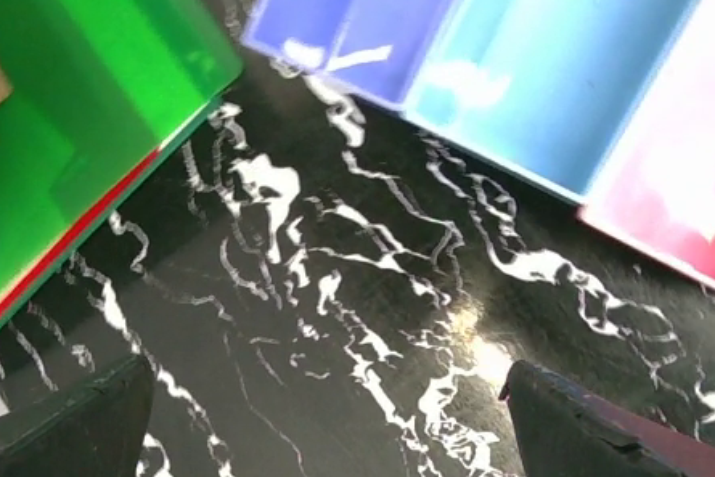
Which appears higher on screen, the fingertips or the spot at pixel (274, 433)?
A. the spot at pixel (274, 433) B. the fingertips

B. the fingertips

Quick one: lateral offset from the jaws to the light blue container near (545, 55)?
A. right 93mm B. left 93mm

A. right 93mm

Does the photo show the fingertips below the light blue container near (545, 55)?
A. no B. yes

B. yes

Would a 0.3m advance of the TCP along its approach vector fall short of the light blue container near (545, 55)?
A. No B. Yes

A. No

